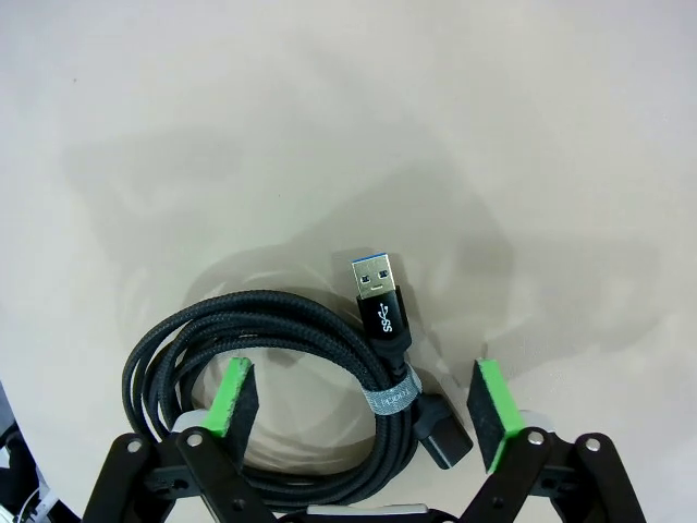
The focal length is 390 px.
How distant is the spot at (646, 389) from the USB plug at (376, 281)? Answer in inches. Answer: about 5.5 in
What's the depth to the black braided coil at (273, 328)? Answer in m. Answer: about 0.134 m
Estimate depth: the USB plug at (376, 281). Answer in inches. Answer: about 5.0 in
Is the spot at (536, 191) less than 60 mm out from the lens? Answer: nope
